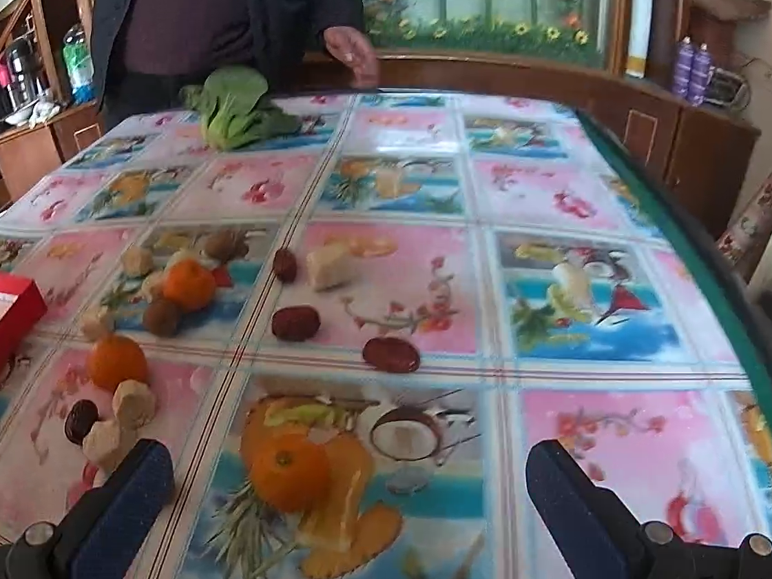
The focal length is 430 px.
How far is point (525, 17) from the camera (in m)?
1.017
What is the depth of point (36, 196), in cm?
45.0
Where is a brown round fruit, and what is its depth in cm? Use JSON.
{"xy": [386, 352], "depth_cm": 21.5}
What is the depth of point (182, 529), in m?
0.159
